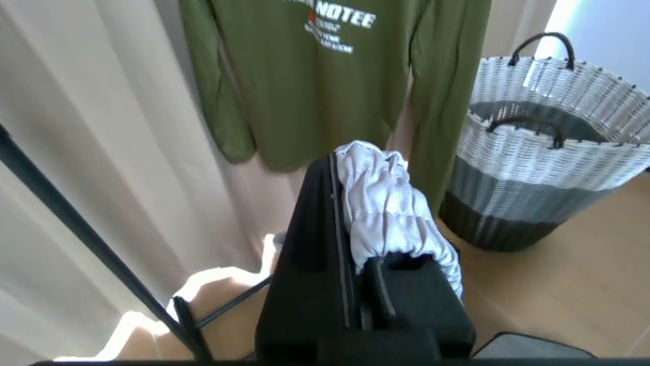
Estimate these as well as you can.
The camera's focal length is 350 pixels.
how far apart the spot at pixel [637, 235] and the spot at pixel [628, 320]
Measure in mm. 309 millimeters
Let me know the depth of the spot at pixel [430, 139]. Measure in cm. Estimated at 60.2 centimeters.
